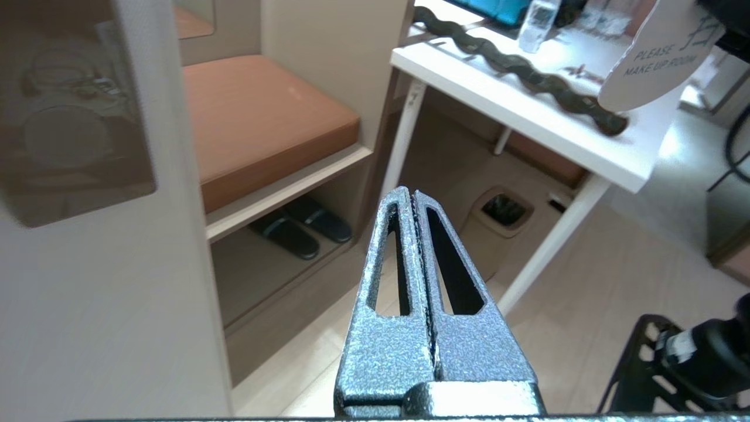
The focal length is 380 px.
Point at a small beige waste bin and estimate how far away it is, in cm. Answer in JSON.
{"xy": [501, 211], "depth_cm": 129.2}
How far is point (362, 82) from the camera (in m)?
0.982
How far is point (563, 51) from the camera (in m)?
1.023
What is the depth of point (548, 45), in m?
1.030
